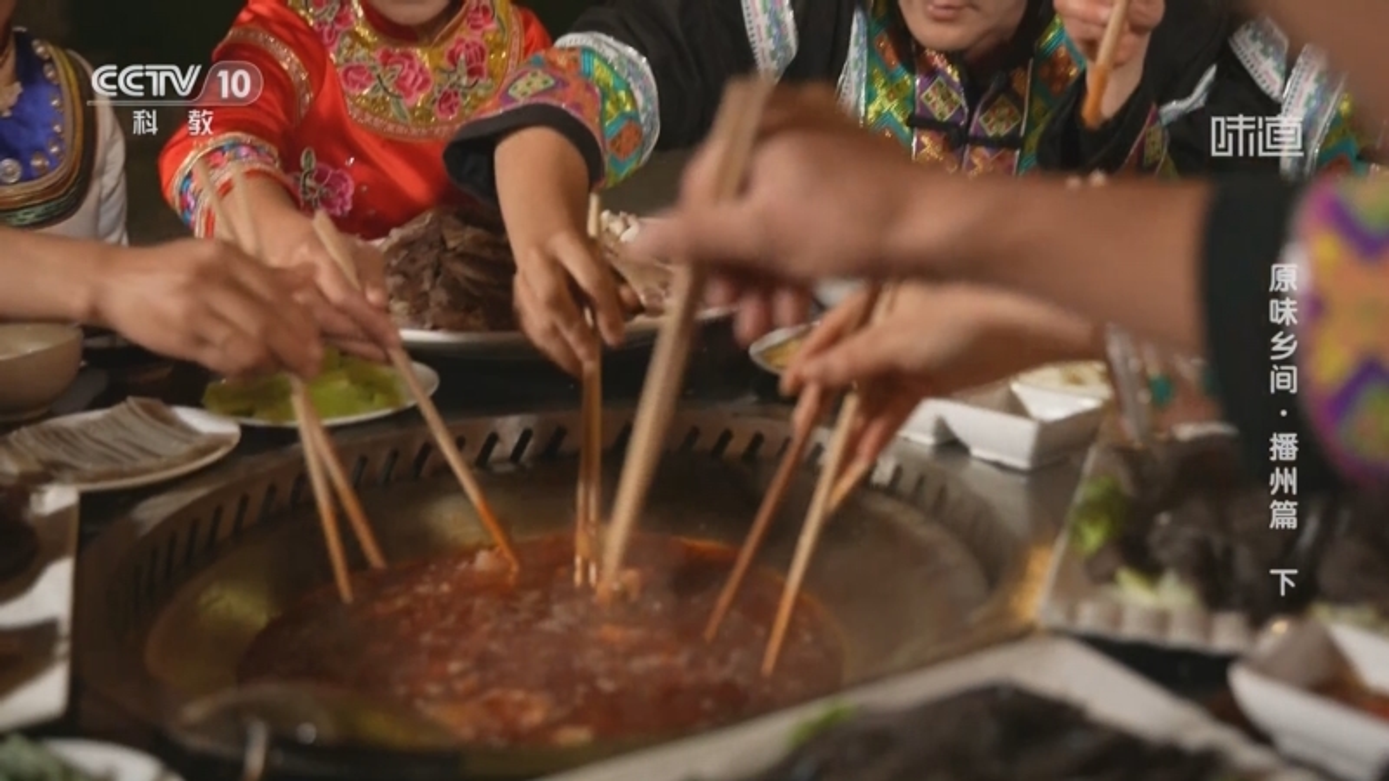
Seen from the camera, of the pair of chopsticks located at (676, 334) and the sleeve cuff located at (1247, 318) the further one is the pair of chopsticks.
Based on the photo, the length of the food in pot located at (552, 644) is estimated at 304 mm.
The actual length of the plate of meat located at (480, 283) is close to 244 mm.
